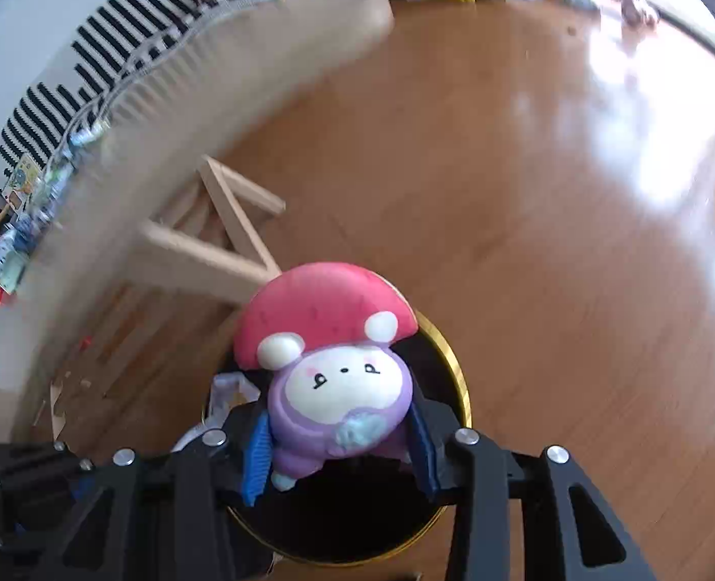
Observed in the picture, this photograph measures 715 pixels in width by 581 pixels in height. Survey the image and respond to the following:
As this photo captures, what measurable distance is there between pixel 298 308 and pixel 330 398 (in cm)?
3.0

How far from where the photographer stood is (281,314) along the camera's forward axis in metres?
0.097

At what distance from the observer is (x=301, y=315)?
0.097 meters

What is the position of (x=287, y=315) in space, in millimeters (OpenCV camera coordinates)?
(-22, 8, 97)

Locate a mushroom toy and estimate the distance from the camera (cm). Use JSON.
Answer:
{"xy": [329, 367], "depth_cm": 9.3}

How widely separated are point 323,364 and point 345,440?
0.024 metres

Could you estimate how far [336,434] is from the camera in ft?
0.278

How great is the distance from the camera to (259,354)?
0.312 ft

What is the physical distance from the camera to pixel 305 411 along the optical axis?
0.087m

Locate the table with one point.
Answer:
(127,173)

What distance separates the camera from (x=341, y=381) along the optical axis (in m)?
0.090

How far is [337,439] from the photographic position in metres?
0.085

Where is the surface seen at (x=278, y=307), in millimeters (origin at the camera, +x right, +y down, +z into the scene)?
(-25, 5, 98)

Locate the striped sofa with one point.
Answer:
[136,46]

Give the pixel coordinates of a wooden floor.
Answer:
(517, 183)

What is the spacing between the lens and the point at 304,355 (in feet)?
0.318
